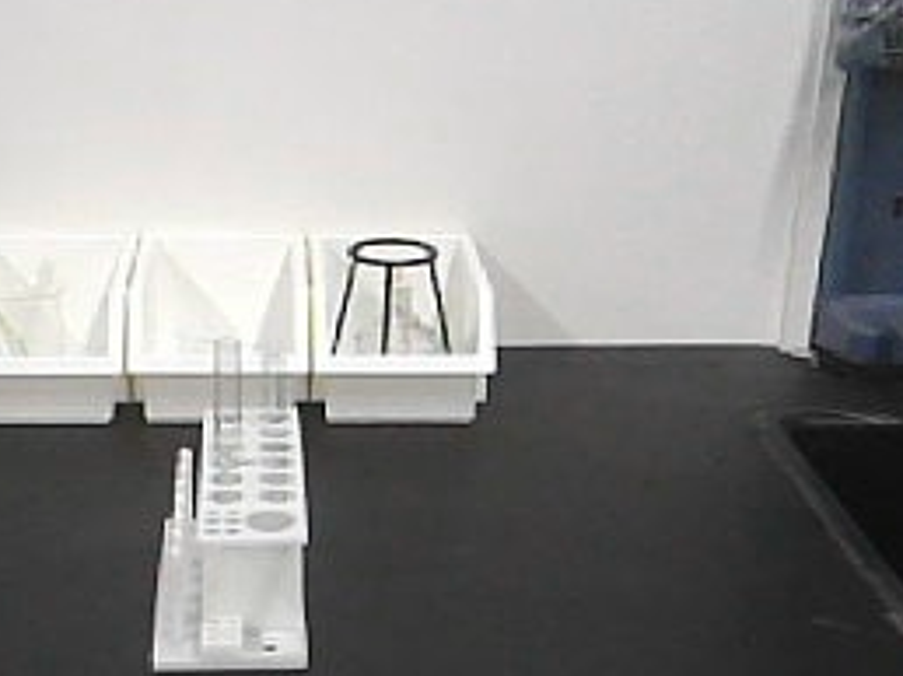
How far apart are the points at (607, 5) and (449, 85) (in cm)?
15.6
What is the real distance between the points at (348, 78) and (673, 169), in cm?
31.6
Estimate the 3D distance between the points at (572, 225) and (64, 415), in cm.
52.0
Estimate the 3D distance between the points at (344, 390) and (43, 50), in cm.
42.9
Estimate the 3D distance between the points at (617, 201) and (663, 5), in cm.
17.7
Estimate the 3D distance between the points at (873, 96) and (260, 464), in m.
0.760
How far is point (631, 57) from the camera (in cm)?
156.6
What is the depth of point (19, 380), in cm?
146.7
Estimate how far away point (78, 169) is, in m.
1.607
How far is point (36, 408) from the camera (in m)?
1.471
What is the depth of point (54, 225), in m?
1.615
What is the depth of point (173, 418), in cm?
148.8
